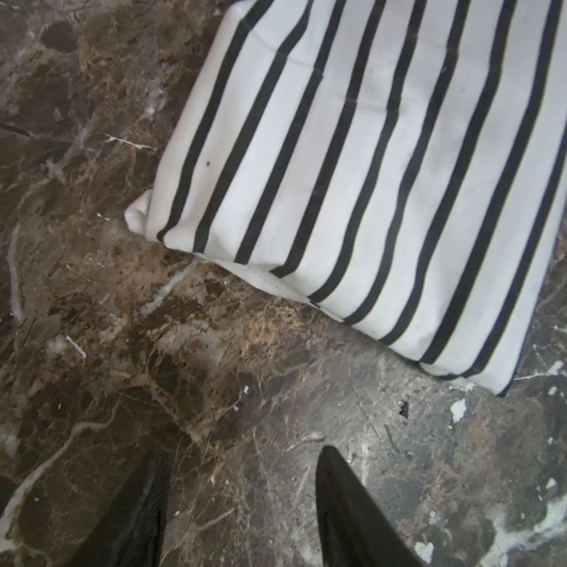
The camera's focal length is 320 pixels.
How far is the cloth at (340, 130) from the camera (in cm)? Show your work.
Real size ≈ 16.6 cm
Opposite edges: (194, 84), (564, 202)
Apparent size = √((564 − 194)² + (202 − 84)²) = 388 px
Distance from the camera = focal length × real size ÷ apparent size = 320 × 16.6 ÷ 388 = 13.7 cm
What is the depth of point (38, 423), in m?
0.141
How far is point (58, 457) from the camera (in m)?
0.140
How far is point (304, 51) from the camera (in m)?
0.138
